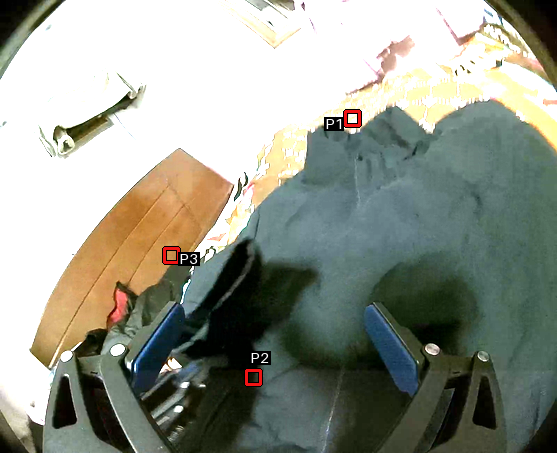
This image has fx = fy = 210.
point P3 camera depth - 94.7 cm
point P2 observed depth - 19.1 cm
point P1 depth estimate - 64.7 cm
